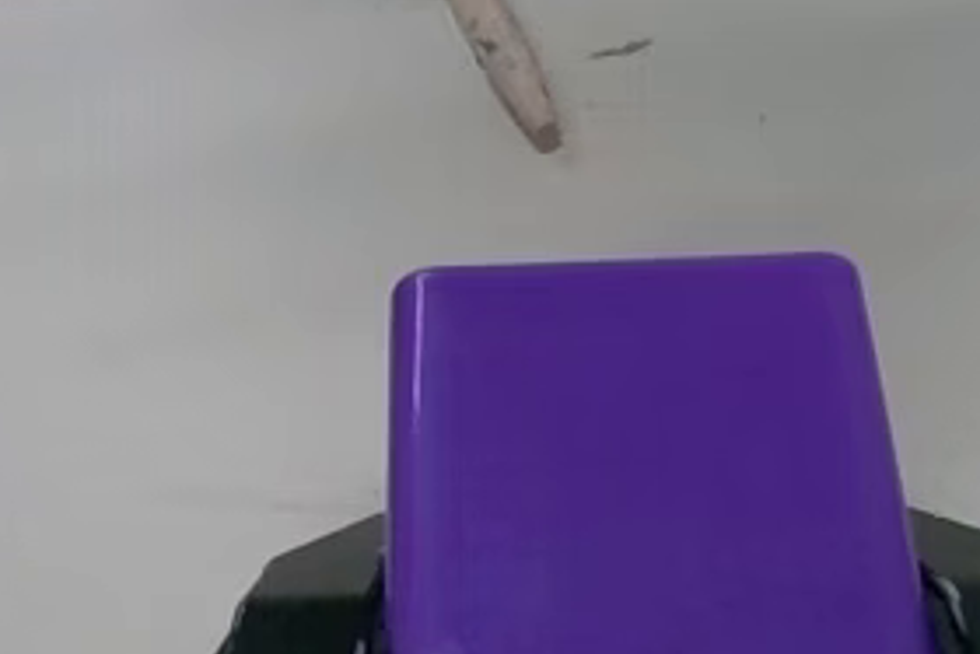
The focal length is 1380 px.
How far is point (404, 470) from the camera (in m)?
0.08
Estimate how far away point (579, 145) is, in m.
0.13
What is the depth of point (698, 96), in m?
0.13
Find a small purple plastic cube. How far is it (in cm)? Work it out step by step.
Pixel: (652, 536)
Edge pixels: (388, 562), (912, 541)
Size in the image = sqrt((912 - 388)^2 + (562 - 541)^2) = 524 px
True size: about 2.9 cm
Depth = focal length * true size / size in the image = 1380 * 2.9 / 524 = 7.6 cm
